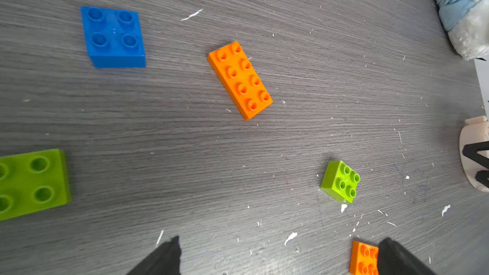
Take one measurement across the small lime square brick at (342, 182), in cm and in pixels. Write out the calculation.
Physical size ~ 3.7 cm
Edges: (324, 175), (356, 187)
Apparent size = sqrt((356 - 324)**2 + (187 - 175)**2) = 34 px
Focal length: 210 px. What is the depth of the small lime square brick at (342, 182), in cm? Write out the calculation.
Distance from the camera = focal length * physical size / apparent size = 210 * 3.7 / 34 = 22.9 cm
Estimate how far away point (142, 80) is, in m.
0.164
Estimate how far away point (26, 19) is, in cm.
13.7
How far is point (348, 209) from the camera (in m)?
0.248
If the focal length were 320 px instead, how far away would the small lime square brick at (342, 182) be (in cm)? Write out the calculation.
Distance from the camera = focal length * physical size / apparent size = 320 * 3.7 / 34 = 34.8 cm
